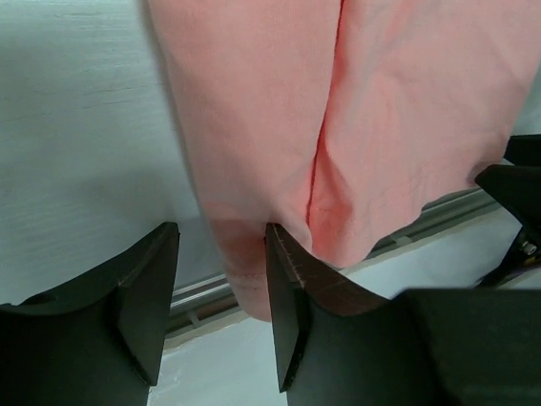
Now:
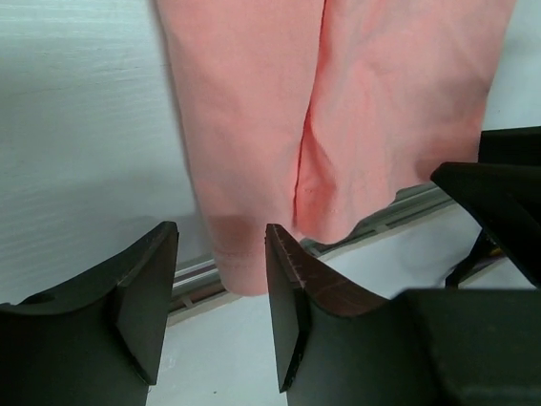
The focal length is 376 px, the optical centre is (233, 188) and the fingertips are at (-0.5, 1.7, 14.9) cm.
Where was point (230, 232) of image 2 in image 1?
[241, 250]
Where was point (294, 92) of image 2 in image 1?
[306, 110]
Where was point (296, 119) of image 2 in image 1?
[308, 138]
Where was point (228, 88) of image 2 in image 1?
[233, 110]
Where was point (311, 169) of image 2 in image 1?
[325, 188]
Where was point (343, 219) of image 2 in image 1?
[361, 241]
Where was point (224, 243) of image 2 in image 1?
[236, 262]
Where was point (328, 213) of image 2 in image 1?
[344, 236]
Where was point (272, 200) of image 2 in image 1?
[282, 218]
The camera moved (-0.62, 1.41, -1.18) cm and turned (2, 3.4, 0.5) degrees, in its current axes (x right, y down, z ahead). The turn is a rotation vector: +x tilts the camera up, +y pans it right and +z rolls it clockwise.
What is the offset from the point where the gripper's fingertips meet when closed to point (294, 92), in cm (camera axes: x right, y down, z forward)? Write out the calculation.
In image 1: (306, 110)
Lens distortion: small
With the camera's turn undone = (306, 110) rotated by (-2, -3.4, -0.5) degrees = (282, 124)
Disparity in y = 124 - 92 = 32 px
Pixels from centre = 124 - 188 = -64 px
Depth = (focal length * move down - pixels from centre * move ahead) / disparity = (376 * 1.41 - (-64) * (-1.18)) / 32 = (530.16 - 75.52) / 32 = 454.64 / 32 = 14.2 cm
Right of the camera = (x - centre x) * depth / focal length = (294 - 233) * 14.2 / 376 = 2.3 cm
Down from the camera = (y - centre y) * depth / focal length = (92 - 188) * 14.2 / 376 = -3.6 cm
Offset = (right, down, depth) - fingertips = (2.3, -3.6, 14.2) - (-0.5, 1.7, 14.9) = (2.8, -5.3, -0.7) cm
Would the fingertips close on that exact spot? no
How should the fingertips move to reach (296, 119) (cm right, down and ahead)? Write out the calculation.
In image 1: (308, 138)
Lens distortion: small
With the camera's turn undone = (308, 138) rotated by (-2, -3.4, -0.5) degrees = (284, 151)
Disparity in y = 151 - 119 = 32 px
Pixels from centre = 151 - 188 = -37 px
Depth = (focal length * move down - pixels from centre * move ahead) / disparity = (376 * 1.41 - (-37) * (-1.18)) / 32 = (530.16 - 43.66) / 32 = 486.5 / 32 = 15.2 cm
Right of the camera = (x - centre x) * depth / focal length = (296 - 233) * 15.2 / 376 = 2.5 cm
Down from the camera = (y - centre y) * depth / focal length = (119 - 188) * 15.2 / 376 = -2.8 cm
Offset = (right, down, depth) - fingertips = (2.5, -2.8, 15.2) - (-0.5, 1.7, 14.9) = (3.0, -4.5, 0.3) cm
Would the fingertips close on that exact spot? no
